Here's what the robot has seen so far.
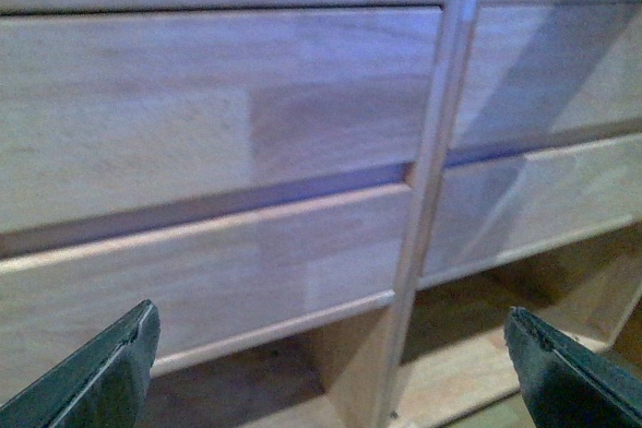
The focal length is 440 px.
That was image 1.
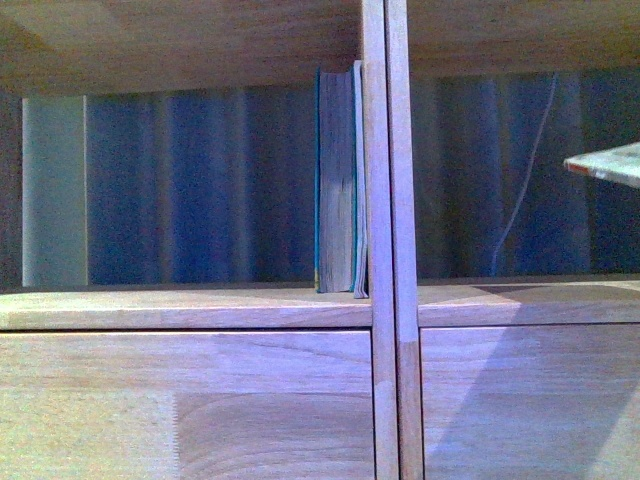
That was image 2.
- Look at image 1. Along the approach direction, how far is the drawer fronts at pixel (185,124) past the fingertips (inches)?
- 8.8 inches
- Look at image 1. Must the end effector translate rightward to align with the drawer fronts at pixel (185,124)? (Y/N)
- N
